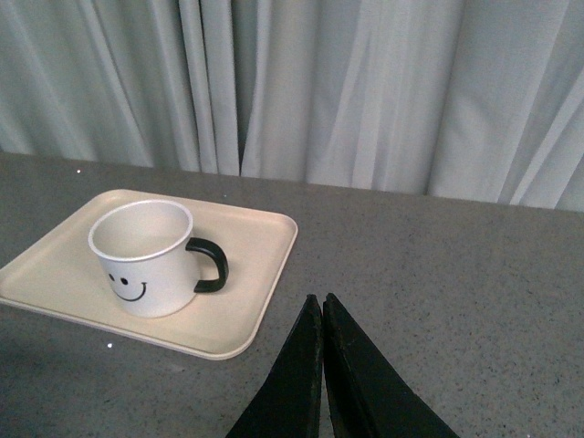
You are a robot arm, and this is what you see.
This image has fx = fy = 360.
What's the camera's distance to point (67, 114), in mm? 613
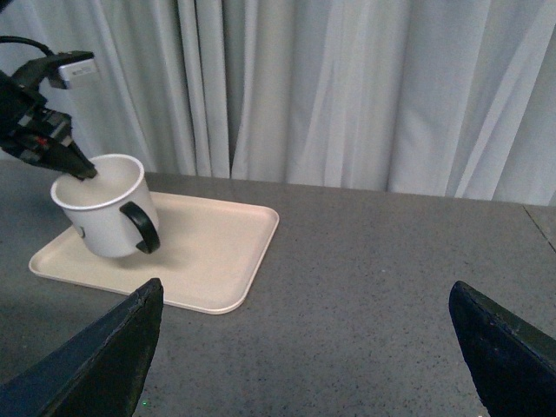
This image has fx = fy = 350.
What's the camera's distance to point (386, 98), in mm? 570
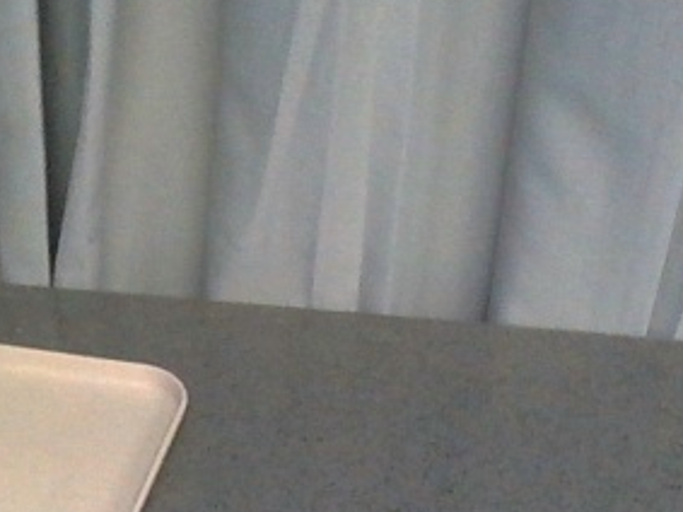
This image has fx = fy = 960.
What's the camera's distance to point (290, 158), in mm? 597
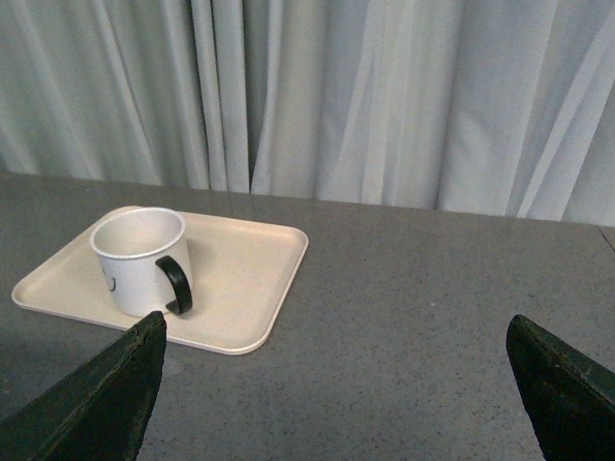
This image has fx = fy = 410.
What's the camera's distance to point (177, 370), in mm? 382
